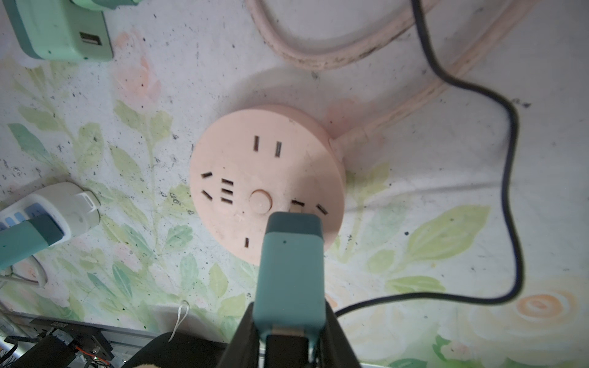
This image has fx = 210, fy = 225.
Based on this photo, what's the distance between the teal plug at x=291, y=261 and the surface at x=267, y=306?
The estimated distance from the surface at x=267, y=306 to the teal plug at x=291, y=261 is 1.7cm.
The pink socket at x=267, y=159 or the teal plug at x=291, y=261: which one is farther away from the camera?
Of the pink socket at x=267, y=159 and the teal plug at x=291, y=261, the one sitting further away is the pink socket.
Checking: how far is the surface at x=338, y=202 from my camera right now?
The distance between the lens and the surface at x=338, y=202 is 11.4cm.
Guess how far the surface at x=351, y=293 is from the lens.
The surface at x=351, y=293 has a depth from the camera of 17.5cm.
